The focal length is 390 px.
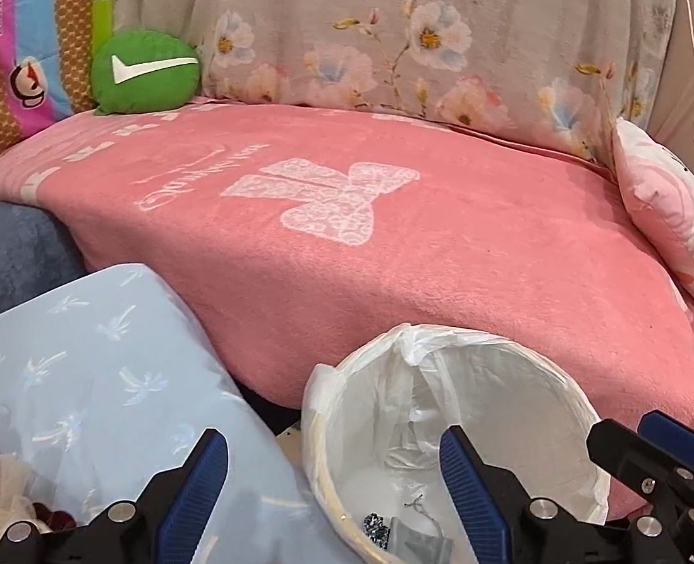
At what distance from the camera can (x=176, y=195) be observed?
0.485 metres

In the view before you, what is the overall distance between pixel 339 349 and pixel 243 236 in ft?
0.542

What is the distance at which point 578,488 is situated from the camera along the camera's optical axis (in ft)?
0.807

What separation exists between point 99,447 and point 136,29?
128.9cm

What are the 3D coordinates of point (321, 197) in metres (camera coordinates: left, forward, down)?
(0.033, 0.502, -0.111)

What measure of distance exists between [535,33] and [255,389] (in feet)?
3.005

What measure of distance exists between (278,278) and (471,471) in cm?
34.8

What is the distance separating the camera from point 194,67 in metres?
1.024

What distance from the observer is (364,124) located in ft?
2.752

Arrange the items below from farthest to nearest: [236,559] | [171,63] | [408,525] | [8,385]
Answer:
[171,63] → [408,525] → [8,385] → [236,559]

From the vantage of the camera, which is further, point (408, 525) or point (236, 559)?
point (408, 525)

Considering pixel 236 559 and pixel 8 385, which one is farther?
pixel 8 385

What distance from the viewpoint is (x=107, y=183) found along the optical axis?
1.726 ft

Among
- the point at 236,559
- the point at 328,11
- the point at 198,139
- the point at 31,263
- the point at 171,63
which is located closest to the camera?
the point at 236,559

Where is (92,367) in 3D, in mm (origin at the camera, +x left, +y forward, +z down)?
(234, 296, 72)

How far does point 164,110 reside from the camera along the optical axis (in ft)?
3.284

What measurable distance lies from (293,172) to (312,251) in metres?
0.218

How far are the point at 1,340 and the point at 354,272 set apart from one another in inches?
15.99

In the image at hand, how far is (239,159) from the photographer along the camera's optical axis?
0.613 meters

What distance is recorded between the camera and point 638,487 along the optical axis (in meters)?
0.090

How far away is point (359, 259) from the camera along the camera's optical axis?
15.60 inches

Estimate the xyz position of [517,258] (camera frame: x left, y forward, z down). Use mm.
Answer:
(-205, 436, -33)

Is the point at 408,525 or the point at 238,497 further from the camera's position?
the point at 408,525
